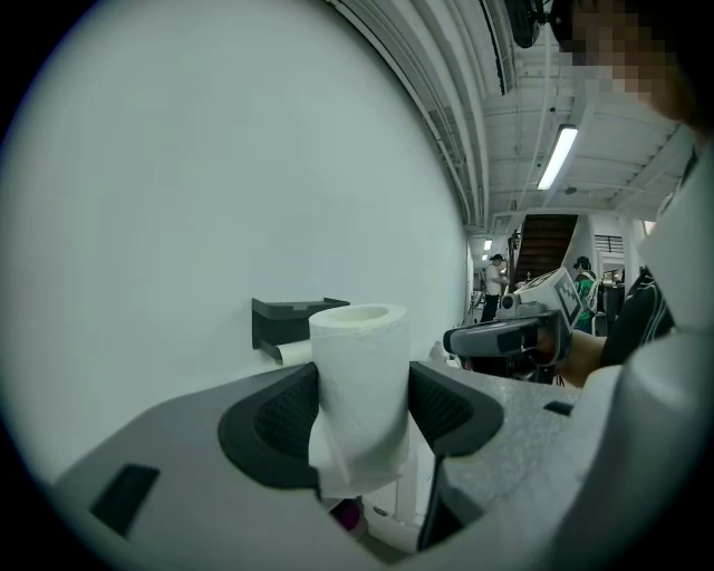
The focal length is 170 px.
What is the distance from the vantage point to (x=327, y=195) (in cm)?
40.0

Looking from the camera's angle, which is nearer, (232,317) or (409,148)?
(232,317)

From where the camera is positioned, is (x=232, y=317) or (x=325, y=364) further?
(x=232, y=317)

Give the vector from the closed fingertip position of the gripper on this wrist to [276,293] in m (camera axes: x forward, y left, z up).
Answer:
(0.202, 0.171, 0.033)

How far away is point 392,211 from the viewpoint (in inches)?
26.52

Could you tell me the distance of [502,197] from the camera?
2354 mm

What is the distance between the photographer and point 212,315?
222 millimetres

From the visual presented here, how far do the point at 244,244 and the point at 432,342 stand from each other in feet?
4.690

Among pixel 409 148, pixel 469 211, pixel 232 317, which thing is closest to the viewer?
pixel 232 317

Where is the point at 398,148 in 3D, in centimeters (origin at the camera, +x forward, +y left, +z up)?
(73.6, -21.1, 71.1)

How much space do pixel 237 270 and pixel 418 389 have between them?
309 millimetres

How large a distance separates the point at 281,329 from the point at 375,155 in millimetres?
687

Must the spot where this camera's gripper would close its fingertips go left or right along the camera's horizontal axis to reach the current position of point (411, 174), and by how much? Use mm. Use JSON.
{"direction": "right", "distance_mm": 295}

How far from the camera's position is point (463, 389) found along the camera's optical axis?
0.051 m

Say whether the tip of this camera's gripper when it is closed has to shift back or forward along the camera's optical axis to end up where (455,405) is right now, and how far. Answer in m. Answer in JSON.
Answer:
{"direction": "back", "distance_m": 0.060}

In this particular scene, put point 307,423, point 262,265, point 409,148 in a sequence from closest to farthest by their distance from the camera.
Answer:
1. point 307,423
2. point 262,265
3. point 409,148

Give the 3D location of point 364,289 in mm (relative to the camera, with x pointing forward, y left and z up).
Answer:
(536, -17, -19)

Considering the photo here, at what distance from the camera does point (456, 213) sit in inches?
91.24

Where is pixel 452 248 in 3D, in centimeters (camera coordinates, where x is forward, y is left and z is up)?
(192.8, -117.1, 44.5)

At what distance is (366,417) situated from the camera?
2.68 inches

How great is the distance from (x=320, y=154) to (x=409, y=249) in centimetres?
60.1

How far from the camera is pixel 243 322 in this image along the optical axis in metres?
0.263

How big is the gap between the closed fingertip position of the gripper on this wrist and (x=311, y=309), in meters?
0.181

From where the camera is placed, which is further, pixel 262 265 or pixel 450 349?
pixel 262 265

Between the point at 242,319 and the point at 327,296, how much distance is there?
0.203 meters

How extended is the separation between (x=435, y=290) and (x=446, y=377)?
1.362 m

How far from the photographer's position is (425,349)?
115.0 cm
